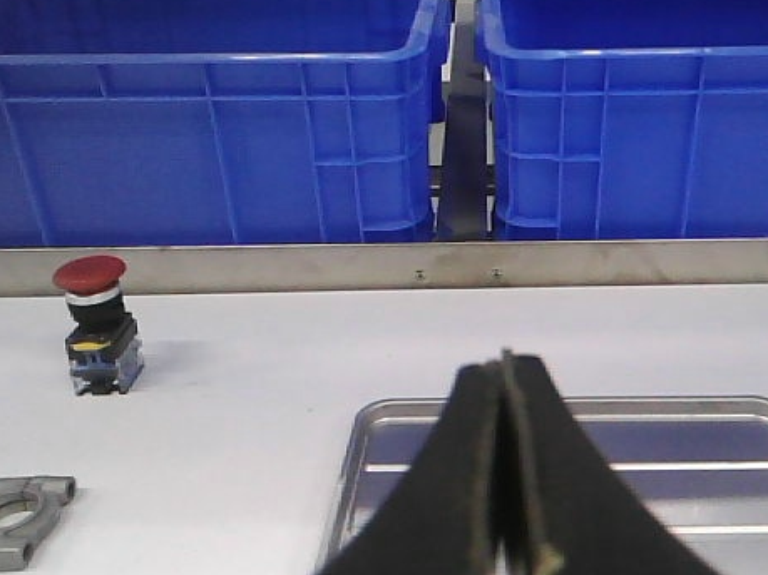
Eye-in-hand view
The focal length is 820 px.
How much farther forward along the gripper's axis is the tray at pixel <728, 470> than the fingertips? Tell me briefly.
9.8 inches ahead.

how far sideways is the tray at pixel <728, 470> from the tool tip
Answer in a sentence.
My estimate is 4.6 inches right.

